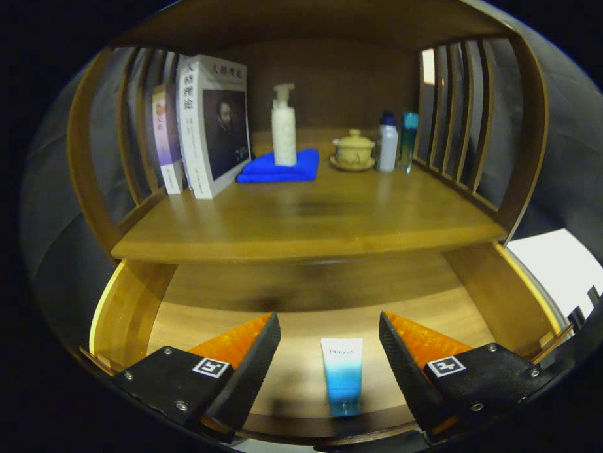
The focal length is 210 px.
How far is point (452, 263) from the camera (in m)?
0.317
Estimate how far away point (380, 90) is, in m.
0.390
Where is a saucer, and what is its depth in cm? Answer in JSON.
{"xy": [353, 166], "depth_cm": 37.8}
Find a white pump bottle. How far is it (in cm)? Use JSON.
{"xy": [284, 129], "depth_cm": 34.0}
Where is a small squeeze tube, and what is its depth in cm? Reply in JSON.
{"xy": [342, 374], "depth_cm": 17.4}
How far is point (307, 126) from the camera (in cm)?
43.6
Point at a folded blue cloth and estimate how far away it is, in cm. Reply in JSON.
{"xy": [283, 173], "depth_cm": 34.5}
